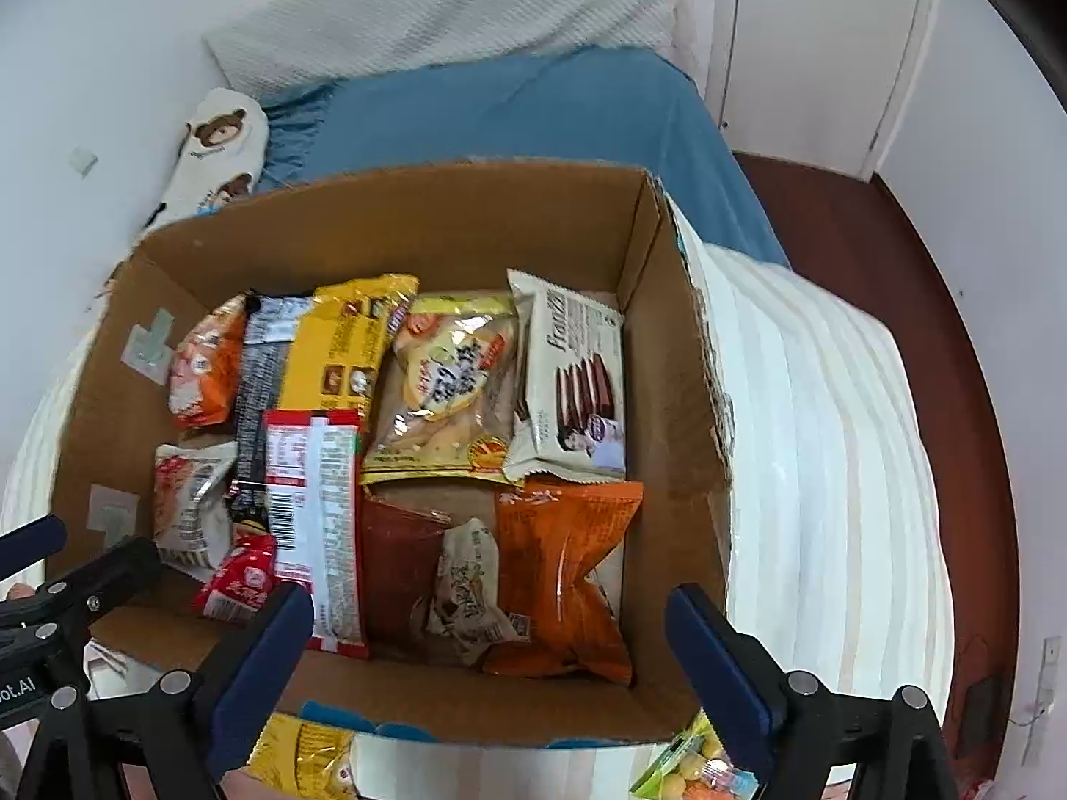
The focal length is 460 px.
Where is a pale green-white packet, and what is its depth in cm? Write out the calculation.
Pixel: (469, 593)
Edge pixels: (446, 530), (481, 656)
Span in pixels = √((481 - 446)² + (656 - 530)²) = 131 px
Physical span ≈ 6.4 cm
Depth = focal length × physical span / span in pixels = 460 × 6.4 / 131 = 22.5 cm
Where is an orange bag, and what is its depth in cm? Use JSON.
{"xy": [564, 571], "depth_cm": 20.1}
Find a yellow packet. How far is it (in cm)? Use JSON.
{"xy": [304, 758], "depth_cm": 20.0}
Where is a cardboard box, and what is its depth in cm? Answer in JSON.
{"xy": [417, 204], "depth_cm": 20.4}
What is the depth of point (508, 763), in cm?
19.6
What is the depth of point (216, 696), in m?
0.06
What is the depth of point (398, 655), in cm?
21.5
